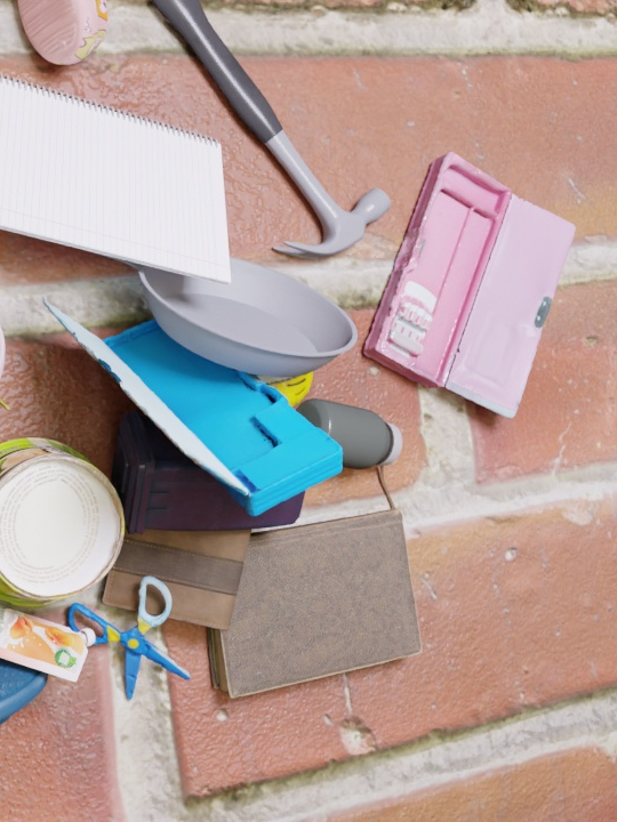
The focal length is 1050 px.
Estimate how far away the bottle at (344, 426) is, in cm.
100.6
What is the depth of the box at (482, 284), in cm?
108.5
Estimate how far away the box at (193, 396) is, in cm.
86.2
